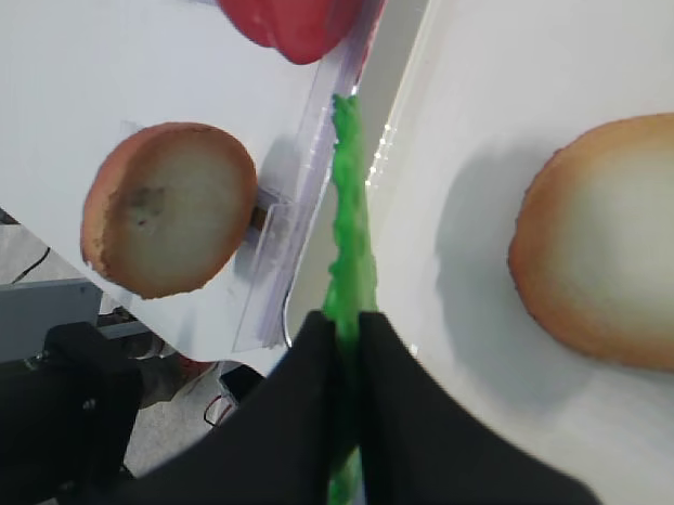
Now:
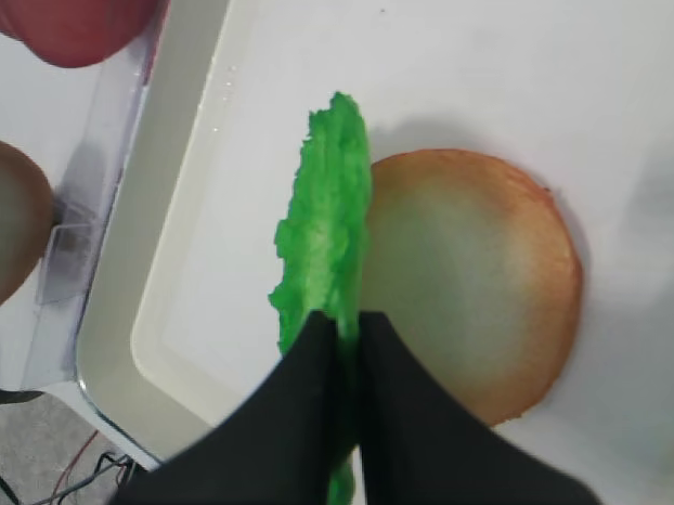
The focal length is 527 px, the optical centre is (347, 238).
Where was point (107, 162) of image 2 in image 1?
[299, 153]
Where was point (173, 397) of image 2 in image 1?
hidden
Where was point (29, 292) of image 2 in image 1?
[220, 273]
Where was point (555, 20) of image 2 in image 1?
out of view
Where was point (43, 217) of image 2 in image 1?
[249, 201]
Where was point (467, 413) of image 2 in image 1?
on the gripper
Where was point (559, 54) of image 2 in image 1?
out of view
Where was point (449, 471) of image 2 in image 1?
on the gripper
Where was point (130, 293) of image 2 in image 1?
[320, 267]
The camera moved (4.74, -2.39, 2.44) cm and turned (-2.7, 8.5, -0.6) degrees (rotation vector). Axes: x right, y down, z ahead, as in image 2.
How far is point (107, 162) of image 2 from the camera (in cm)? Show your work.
Match in image 1: (299, 153)
Lens distortion: small
With the camera's turn undone = (299, 153) rotated by (2.7, -8.5, 0.6) degrees = (219, 124)
Parallax in x = 219 - 107 = 112 px
Pixels from centre = 219 - 347 = -128 px
Depth = (focal length * move right - pixels from centre * move ahead) / parallax = (527 * 4.74 - (-128) * 2.44) / 112 = (2497.98 - (-312.32)) / 112 = 2810.3 / 112 = 25.1 cm
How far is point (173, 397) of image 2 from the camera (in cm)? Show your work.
Match in image 1: hidden, so can't triangulate
Estimated depth ~ 25.7 cm
